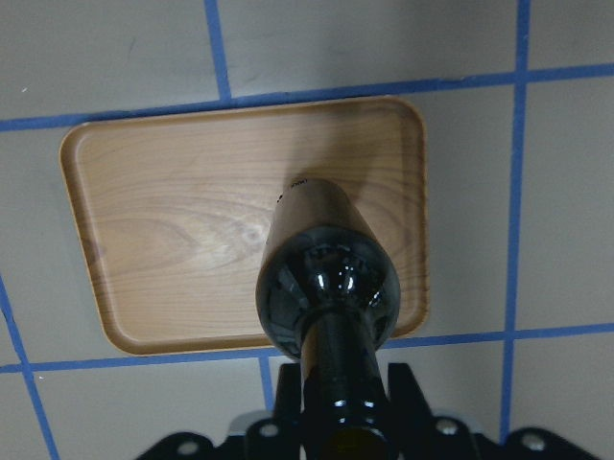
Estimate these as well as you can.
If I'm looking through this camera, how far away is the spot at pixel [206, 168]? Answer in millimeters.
384 millimeters.
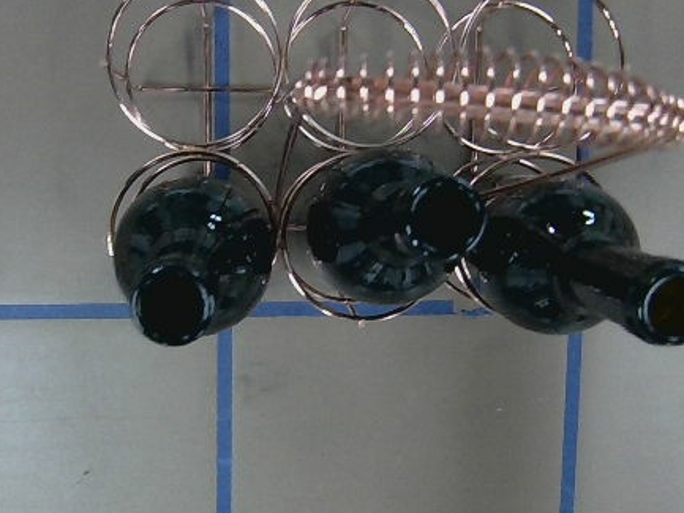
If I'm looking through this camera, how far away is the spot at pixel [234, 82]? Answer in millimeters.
465 millimeters.
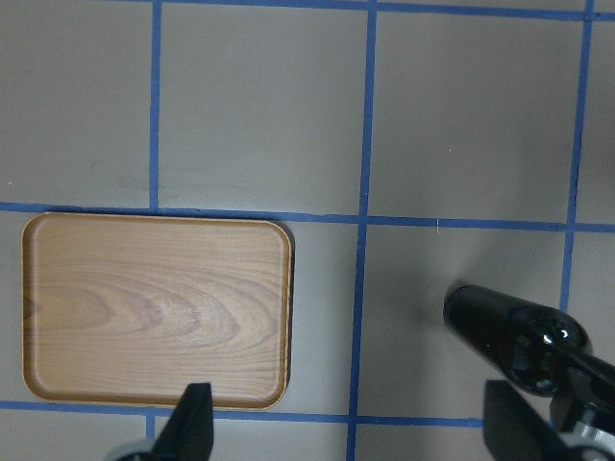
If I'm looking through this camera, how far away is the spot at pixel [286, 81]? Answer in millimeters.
506 millimeters.
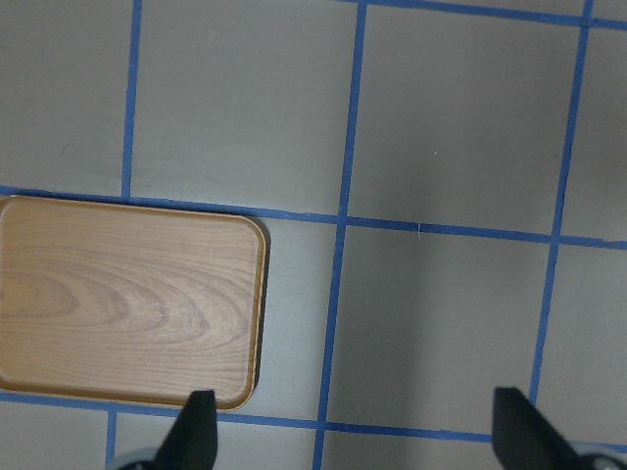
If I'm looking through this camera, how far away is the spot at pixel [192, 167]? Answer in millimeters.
503 millimeters.
